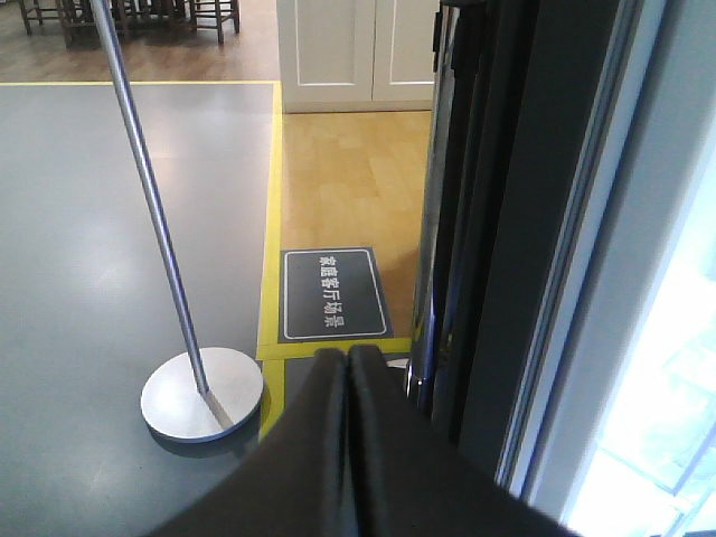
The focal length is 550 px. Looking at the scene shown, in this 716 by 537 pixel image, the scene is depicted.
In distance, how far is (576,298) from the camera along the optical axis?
1.029 feet

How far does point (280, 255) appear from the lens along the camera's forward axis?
1.829 meters

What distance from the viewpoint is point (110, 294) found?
5.467 ft

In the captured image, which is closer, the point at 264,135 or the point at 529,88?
the point at 529,88

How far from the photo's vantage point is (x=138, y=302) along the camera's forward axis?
163.2 cm

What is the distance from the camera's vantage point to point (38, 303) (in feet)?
5.360

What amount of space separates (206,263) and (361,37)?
1665mm

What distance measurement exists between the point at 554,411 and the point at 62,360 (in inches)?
54.78

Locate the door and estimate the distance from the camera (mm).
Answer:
[503, 223], 310 mm

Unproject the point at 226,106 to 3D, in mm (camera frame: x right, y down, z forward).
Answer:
(-667, -771, 3097)

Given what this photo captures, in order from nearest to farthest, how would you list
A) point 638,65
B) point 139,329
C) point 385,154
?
point 638,65 → point 139,329 → point 385,154

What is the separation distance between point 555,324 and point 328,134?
8.229 ft

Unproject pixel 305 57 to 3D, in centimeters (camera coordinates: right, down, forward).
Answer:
(-20.9, -98.2, 290.8)

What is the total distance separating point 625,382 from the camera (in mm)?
328

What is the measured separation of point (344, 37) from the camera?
2878 mm

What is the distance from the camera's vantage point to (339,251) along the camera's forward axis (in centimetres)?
185.0

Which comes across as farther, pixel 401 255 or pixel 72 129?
pixel 72 129

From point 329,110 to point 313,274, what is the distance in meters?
1.572
